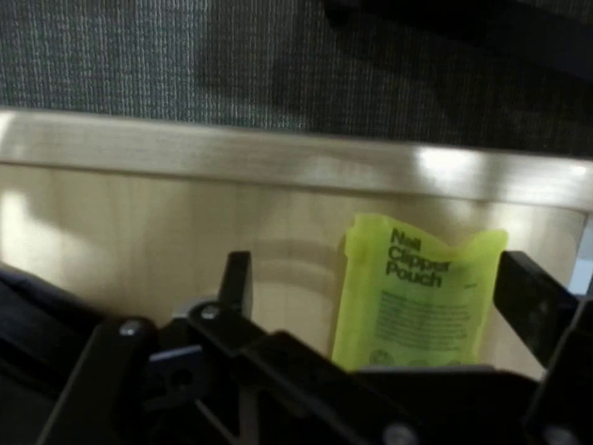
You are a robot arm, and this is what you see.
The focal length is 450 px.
Q: depth from camera for the point at x=537, y=286
Give it in meters.
A: Estimated at 0.136 metres.
Q: In this picture, how far from the camera is the point at x=16, y=397? Give it in meters.
A: Roughly 0.154 metres.
Q: What is the depth value of the point at x=397, y=294? Give it in meters.
A: I'd say 0.168 metres.
Q: How far away does the packet @ x=425, y=296 sit from the point where this was shot? Give it in meters.
A: Around 0.164 metres.
Q: Which lies at a shorter distance from the camera: the point at x=372, y=327 or the point at x=438, y=119?
A: That would be the point at x=372, y=327.
